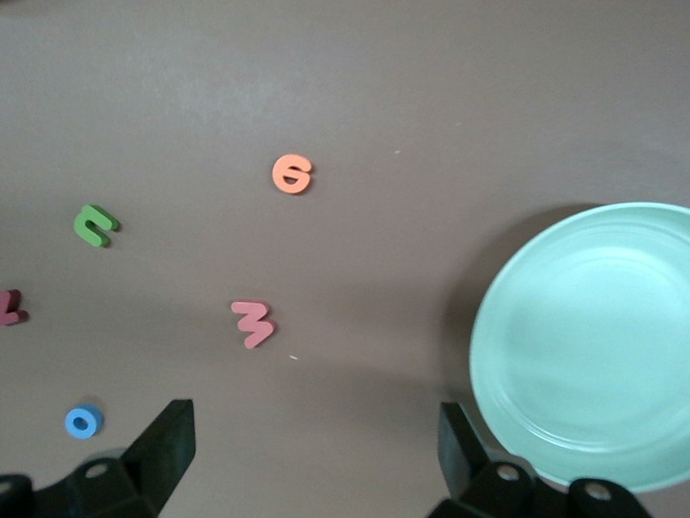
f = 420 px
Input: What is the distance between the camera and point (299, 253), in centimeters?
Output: 29cm
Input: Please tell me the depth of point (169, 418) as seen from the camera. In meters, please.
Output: 0.13m
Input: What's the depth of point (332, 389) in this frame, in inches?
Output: 12in
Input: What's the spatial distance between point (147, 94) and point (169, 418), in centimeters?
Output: 24cm
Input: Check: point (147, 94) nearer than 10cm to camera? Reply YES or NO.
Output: NO
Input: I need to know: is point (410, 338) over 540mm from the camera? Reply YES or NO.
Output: NO
